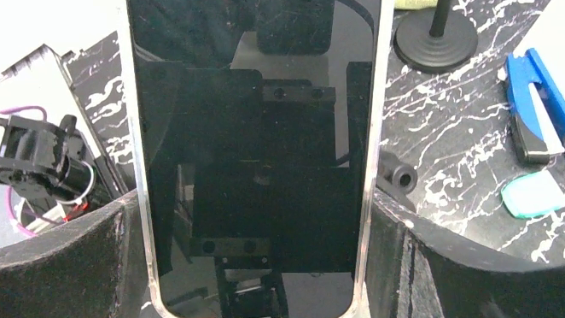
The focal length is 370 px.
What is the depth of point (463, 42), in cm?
50.6
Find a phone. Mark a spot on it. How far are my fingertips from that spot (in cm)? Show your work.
Where the fingertips would meet: at (258, 190), depth: about 14.9 cm
Phone: at (253, 91), depth: about 10.3 cm
Ahead = object depth - fingertip depth = 10.3 - 14.9 = -4.6 cm
Right of the fingertips: about 0.1 cm
Down from the fingertips: about -3.3 cm
Total distance = sqrt(ahead^2 + right^2 + down^2) = sqrt((-4.6)^2 + 0.1^2 + (-3.3)^2) = 5.7 cm
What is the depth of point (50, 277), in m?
0.071
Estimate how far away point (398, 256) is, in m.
0.095
